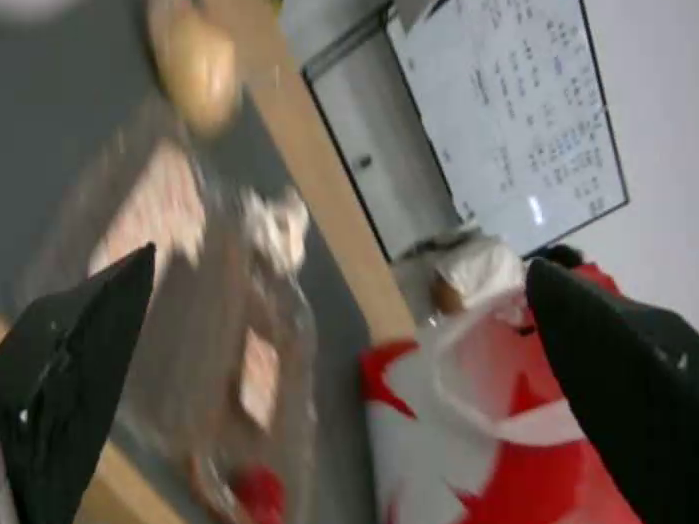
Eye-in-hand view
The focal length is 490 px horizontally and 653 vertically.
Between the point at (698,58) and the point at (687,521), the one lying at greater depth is the point at (698,58).
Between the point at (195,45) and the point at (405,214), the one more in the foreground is the point at (195,45).
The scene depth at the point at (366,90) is three thousand one hundred fifteen millimetres.
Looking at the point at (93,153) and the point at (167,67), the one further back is the point at (167,67).
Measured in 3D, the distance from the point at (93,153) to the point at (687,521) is three hundred four millimetres.
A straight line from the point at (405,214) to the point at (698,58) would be one thousand seven hundred fifty-two millimetres long.
